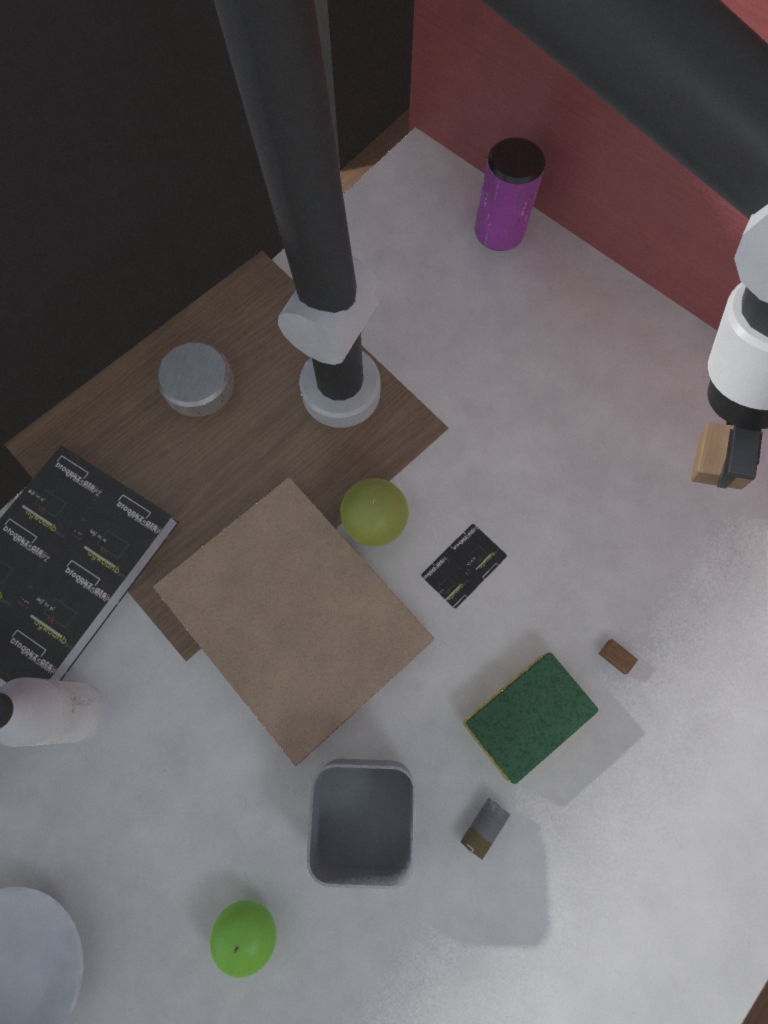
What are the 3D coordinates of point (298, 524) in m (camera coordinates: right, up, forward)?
(-0.094, -0.014, 0.732)

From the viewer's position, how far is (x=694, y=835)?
0.665 metres

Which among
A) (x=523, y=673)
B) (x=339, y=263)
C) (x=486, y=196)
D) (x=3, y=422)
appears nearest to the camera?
(x=339, y=263)

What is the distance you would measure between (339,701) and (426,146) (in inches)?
29.22

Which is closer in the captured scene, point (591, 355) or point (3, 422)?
point (591, 355)

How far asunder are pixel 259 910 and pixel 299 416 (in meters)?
0.513

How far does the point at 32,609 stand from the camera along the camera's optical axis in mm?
700

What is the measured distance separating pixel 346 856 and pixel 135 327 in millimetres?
1021

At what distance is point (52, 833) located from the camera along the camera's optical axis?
0.664 metres

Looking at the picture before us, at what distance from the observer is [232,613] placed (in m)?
0.703

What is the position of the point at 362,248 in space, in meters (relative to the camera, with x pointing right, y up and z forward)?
(-0.028, 0.343, 0.868)

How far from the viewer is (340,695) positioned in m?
0.679

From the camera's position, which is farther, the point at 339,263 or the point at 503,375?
the point at 503,375

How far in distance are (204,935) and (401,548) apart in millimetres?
426

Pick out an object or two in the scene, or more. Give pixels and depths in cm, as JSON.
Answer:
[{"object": "battery", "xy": [485, 828], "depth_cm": 64.3}, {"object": "bin", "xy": [362, 824], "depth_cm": 66.4}]

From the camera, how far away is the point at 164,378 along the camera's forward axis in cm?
77.0

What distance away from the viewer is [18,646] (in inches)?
27.11

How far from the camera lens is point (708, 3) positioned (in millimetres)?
283
